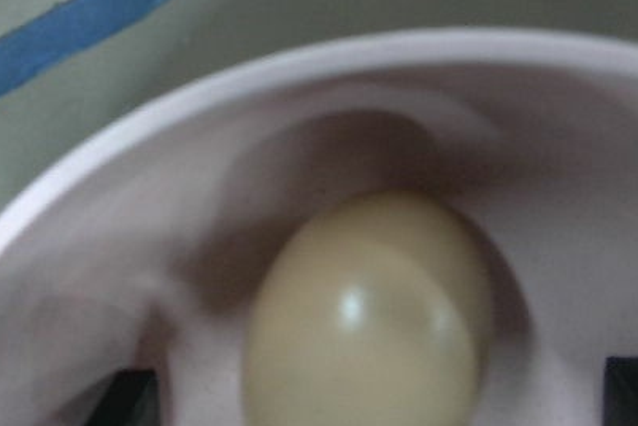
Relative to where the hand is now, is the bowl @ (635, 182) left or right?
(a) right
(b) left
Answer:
(a)
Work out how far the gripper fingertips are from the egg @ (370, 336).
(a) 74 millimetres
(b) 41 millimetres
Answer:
(b)
